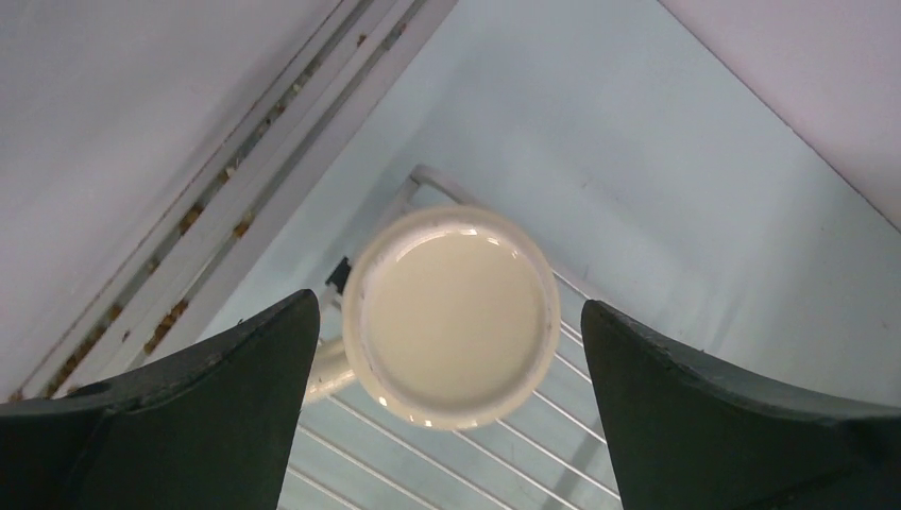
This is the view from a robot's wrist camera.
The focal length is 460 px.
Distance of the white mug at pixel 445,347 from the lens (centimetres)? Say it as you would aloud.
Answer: Twenty centimetres
